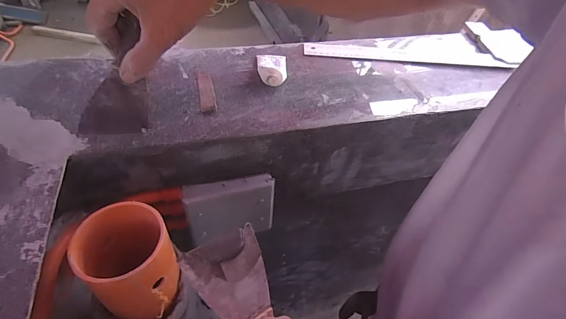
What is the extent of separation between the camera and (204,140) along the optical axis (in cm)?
36.2

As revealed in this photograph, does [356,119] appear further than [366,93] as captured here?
No

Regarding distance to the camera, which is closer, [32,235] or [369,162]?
[32,235]

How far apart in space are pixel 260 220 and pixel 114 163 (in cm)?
21.1

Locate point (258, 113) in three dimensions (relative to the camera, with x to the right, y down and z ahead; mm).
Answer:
(-32, -58, 405)

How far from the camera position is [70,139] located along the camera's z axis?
1.147ft

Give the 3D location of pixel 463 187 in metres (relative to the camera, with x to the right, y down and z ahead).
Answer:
(0.140, 0.022, 0.248)

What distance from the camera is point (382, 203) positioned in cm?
67.7

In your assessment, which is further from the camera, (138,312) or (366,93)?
(366,93)

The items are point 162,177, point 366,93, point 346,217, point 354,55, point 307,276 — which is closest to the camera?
point 162,177

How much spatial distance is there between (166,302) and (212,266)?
93mm

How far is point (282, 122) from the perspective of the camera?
395 millimetres

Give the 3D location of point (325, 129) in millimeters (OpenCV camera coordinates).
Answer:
(53, -38, 399)

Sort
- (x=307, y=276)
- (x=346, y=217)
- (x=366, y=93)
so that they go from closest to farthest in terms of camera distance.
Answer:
(x=366, y=93) → (x=346, y=217) → (x=307, y=276)

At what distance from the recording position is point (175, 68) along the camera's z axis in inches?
18.57

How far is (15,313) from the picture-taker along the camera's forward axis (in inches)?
8.75

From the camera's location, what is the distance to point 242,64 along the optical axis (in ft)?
1.603

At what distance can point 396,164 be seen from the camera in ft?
1.627

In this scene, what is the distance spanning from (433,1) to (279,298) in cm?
73.6

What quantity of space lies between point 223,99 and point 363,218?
428mm

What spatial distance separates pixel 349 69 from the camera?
50.2cm

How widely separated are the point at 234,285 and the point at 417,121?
1.038 ft

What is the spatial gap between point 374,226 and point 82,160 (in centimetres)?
60.4
